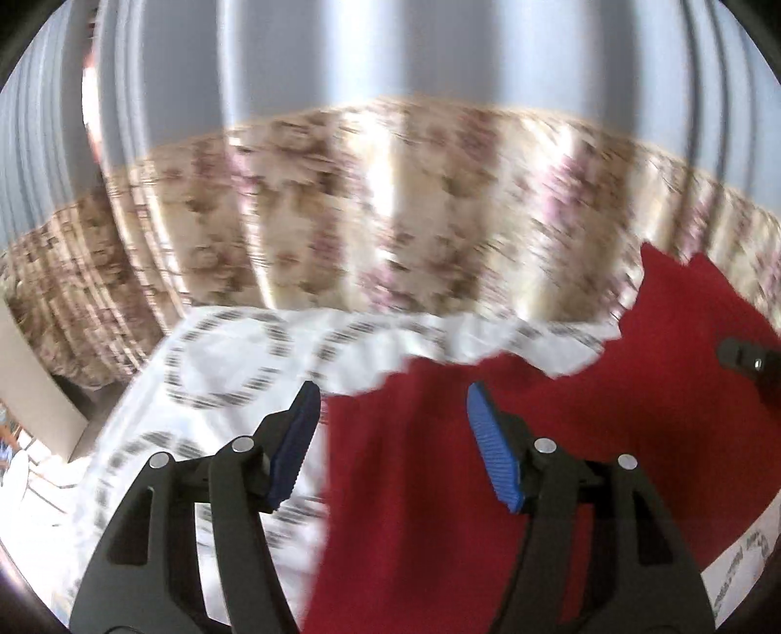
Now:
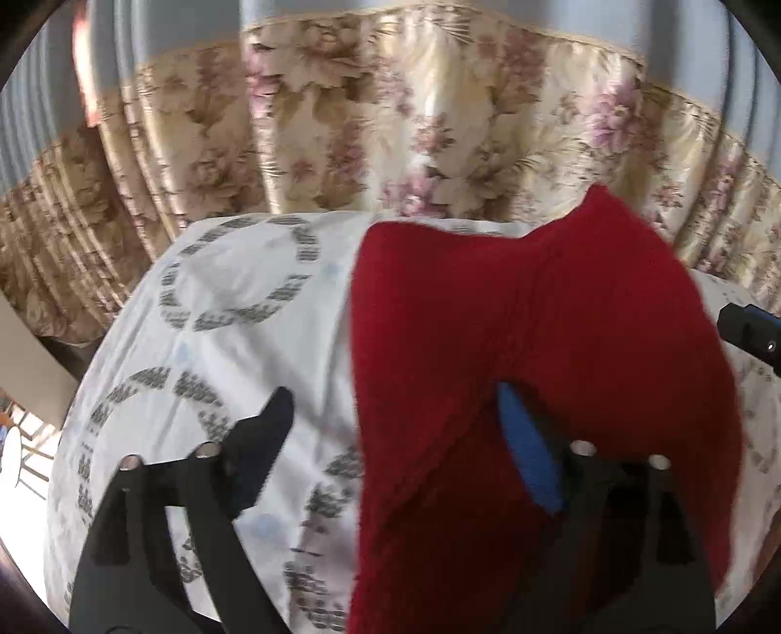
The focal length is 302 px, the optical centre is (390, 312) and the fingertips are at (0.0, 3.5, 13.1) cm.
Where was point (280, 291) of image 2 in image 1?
[258, 382]
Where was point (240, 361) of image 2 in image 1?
[224, 435]
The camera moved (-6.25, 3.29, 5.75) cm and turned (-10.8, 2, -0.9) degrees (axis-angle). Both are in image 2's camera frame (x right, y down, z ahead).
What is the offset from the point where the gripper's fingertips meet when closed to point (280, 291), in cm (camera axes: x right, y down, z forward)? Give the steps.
In image 1: (258, 382)
Lens distortion: too large to triangulate
Estimated depth ≈ 23.1 cm
Right of the camera ≈ -8.8 cm
Down from the camera ≈ -1.6 cm
Offset = (right, down, depth) - fingertips = (-8.8, -1.6, 23.1) - (0.0, 3.5, 13.1) = (-8.8, -5.1, 10.0) cm
Between the fingers? no
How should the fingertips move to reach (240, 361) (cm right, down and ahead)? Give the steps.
In image 1: (224, 435)
Lens distortion: too large to triangulate
Estimated depth ≈ 18.5 cm
Right of the camera ≈ -10.1 cm
Down from the camera ≈ 3.4 cm
Offset = (right, down, depth) - fingertips = (-10.1, 3.4, 18.5) - (0.0, 3.5, 13.1) = (-10.1, -0.1, 5.4) cm
Between the fingers? no
